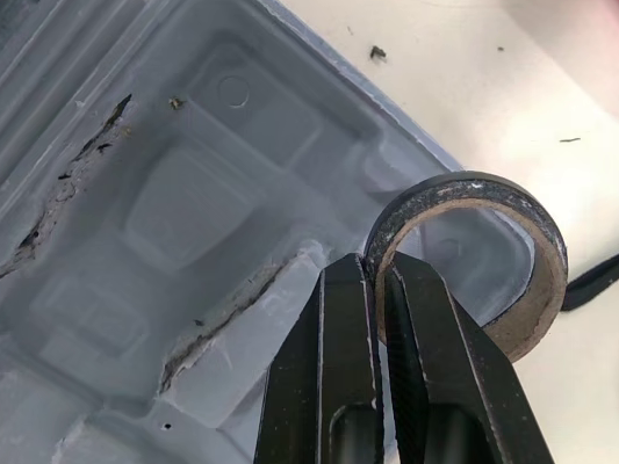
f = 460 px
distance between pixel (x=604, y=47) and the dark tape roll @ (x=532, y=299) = 9.0 cm
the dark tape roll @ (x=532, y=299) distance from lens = 9.8 cm
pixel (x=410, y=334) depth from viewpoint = 6.7 cm
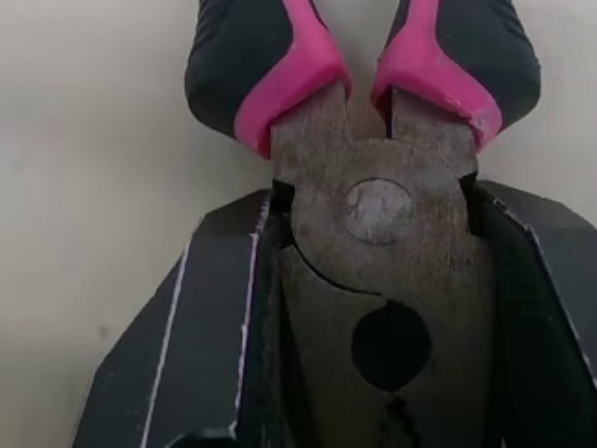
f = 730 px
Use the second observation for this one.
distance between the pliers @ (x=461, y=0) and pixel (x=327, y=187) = 3.2 cm
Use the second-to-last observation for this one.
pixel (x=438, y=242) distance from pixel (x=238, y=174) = 5.8 cm
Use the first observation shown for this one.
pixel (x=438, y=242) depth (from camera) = 12.8 cm
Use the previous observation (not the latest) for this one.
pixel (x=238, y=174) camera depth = 12.0 cm
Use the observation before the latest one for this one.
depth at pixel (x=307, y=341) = 6.9 cm
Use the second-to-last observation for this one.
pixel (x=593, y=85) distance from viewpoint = 13.8 cm
